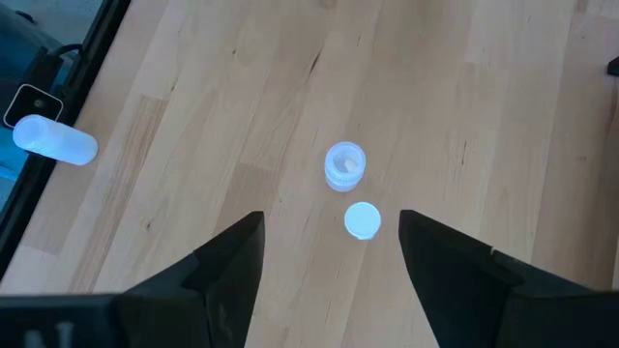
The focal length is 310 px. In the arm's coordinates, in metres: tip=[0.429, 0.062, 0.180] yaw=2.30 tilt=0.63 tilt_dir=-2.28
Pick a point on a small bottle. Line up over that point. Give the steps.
Small bottle: pixel (44, 136)
Going straight down, the gripper lands at: (338, 243)
Gap right in the image ≈ -0.256 m
Gap up in the image ≈ 0.087 m
Image right, in the arm's axes = (cos(yaw), sin(yaw)) = (cos(2.30), sin(2.30)) = (-0.666, 0.746)
Image up, in the arm's axes = (-sin(yaw), cos(yaw)) = (-0.746, -0.666)
Move = gap right × image right + gap up × image up = -0.256 × (-0.666, 0.746) + 0.087 × (-0.746, -0.666) = (0.106, -0.249) m
Target = tip + move = (0.429, 0.062) + (0.106, -0.249) = (0.535, -0.187) m
Distance to move = √(0.106² + (-0.249)²) = 0.271 m
Already lined up (within 0.02 m)? 0.271 ≥ 0.02, so no
